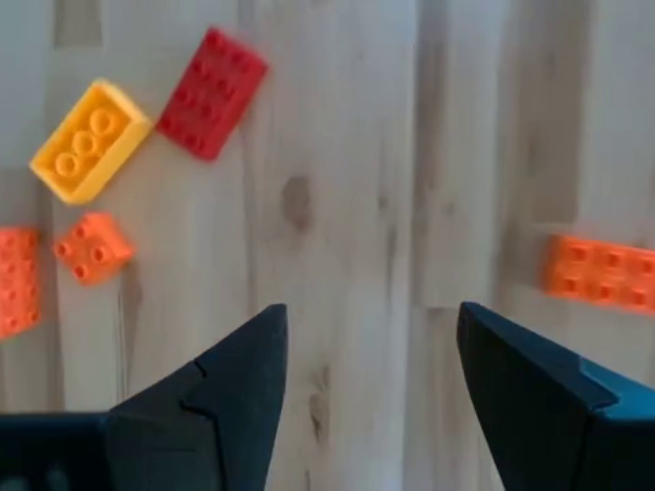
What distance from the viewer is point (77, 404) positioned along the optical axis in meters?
0.292

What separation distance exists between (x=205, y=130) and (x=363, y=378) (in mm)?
166

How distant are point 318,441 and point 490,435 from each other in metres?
0.204

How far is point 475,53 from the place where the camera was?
23.0 cm

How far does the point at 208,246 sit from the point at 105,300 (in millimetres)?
78

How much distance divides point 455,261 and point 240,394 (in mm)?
194

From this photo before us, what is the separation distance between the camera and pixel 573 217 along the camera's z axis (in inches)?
9.16

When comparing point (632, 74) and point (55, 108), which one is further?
point (55, 108)

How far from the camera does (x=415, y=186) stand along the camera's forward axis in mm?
243

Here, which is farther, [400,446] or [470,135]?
[400,446]

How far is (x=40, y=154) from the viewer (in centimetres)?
24.9

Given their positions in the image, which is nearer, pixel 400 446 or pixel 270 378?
pixel 270 378

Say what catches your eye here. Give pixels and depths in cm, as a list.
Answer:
- orange block [617,277]: 21.3 cm

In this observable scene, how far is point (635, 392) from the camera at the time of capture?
6.2 cm

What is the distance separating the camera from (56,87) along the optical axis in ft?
0.874

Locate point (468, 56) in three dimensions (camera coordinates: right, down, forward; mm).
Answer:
(74, -99, 231)

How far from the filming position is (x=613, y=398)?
6.0 centimetres

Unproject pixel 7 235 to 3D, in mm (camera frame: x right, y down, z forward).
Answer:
(-184, -6, 256)
